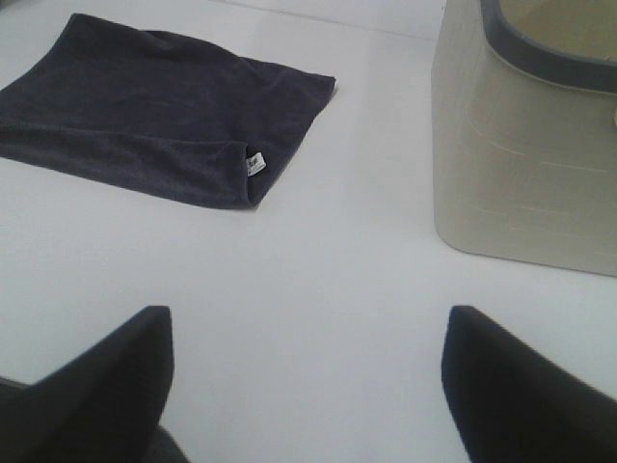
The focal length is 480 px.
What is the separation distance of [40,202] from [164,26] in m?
0.303

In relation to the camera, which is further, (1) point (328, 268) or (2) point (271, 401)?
(1) point (328, 268)

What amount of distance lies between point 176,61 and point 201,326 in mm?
350

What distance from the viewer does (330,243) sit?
1.400ft

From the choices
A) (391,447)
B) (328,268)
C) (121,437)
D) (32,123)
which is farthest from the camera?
(32,123)

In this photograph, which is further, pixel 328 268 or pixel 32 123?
pixel 32 123

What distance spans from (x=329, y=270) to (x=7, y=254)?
0.874 ft

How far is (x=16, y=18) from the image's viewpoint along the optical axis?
0.618 meters

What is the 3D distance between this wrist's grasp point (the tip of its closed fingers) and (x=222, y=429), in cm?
24.1

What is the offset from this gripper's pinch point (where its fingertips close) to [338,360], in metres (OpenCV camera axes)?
(0.022, 0.077, 0.239)

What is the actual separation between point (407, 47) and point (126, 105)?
1.169 ft

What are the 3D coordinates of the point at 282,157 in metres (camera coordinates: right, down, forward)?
(-0.026, -0.058, 0.490)

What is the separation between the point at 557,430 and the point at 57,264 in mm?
405

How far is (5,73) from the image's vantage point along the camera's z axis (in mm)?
549

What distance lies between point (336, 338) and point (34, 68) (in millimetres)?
460

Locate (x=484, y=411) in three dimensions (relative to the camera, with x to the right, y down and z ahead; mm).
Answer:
(36, 40, 99)

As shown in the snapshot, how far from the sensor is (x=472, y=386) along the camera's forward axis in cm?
10.4

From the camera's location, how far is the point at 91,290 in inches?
15.13

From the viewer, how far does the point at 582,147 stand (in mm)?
309

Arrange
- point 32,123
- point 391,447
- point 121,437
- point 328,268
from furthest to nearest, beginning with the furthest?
point 32,123
point 328,268
point 391,447
point 121,437

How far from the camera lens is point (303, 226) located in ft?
1.435

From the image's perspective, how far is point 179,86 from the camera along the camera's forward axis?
0.551m

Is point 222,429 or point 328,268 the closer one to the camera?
point 222,429

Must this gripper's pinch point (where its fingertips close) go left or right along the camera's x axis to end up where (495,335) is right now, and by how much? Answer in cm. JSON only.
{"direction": "right", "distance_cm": 3.8}

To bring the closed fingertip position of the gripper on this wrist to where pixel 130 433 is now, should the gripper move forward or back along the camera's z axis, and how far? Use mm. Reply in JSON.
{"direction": "back", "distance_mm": 25}

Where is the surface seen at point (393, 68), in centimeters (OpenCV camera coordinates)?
(10.6, -18.1, 60.0)

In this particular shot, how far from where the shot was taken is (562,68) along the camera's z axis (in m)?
0.268
